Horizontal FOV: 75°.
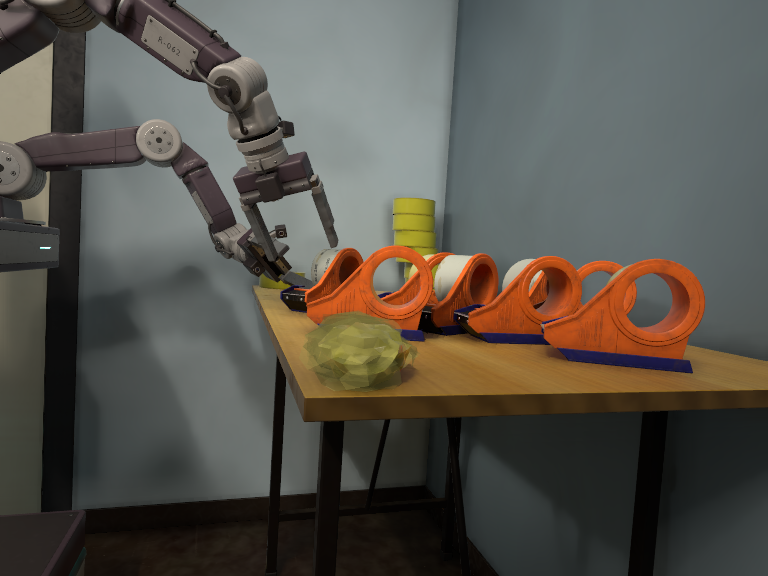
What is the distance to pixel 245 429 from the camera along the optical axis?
152.6 cm

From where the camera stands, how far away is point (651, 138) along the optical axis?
83.4 cm

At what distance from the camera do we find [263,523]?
1.53 meters

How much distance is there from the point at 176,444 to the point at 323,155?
960 millimetres

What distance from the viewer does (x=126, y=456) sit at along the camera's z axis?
143.8 centimetres

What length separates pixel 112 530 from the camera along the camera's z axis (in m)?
1.43

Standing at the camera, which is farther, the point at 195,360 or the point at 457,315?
the point at 195,360

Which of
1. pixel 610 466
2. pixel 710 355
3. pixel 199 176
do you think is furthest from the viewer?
pixel 199 176

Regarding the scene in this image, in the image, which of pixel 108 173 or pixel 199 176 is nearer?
pixel 199 176

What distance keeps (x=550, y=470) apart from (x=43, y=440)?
4.329ft

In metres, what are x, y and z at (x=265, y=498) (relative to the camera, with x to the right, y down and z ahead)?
(-0.364, 0.647, 1.550)

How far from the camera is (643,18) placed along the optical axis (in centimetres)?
86.2

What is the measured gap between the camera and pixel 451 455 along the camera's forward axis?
828 millimetres

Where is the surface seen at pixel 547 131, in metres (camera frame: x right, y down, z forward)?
(0.363, -0.347, 1.118)

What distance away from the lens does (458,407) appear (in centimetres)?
37.8

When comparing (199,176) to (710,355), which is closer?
(710,355)

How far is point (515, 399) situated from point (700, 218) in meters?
0.54

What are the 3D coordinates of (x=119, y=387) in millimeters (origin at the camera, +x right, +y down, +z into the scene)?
(-745, 280, 1420)

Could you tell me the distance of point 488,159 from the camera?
1379 mm

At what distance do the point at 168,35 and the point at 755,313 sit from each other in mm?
850

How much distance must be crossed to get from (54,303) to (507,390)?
137.2 cm

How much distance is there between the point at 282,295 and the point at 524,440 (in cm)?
66.6

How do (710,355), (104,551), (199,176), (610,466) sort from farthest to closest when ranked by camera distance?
(104,551), (199,176), (610,466), (710,355)
